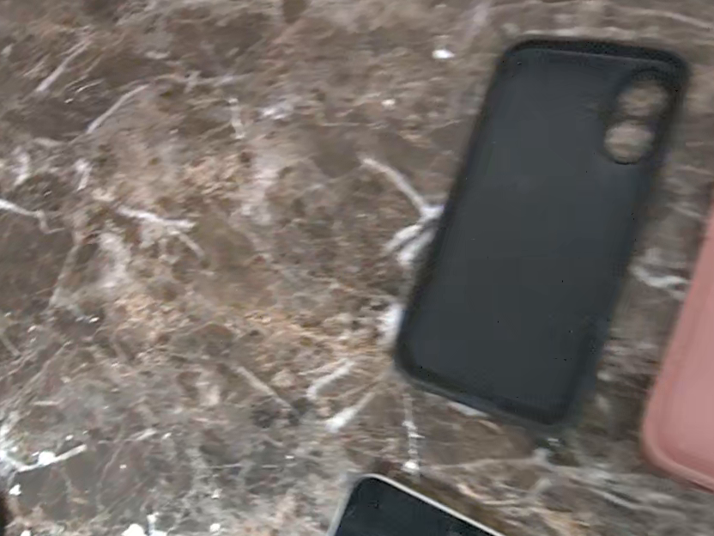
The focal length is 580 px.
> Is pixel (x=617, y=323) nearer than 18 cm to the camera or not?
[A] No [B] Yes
[A] No
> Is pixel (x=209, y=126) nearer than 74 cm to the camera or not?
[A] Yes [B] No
[A] Yes
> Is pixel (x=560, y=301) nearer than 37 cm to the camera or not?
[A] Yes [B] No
[A] Yes
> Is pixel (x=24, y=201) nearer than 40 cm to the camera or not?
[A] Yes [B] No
[A] Yes
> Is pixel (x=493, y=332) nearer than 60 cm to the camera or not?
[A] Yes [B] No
[A] Yes
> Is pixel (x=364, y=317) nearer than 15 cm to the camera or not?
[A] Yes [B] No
[B] No
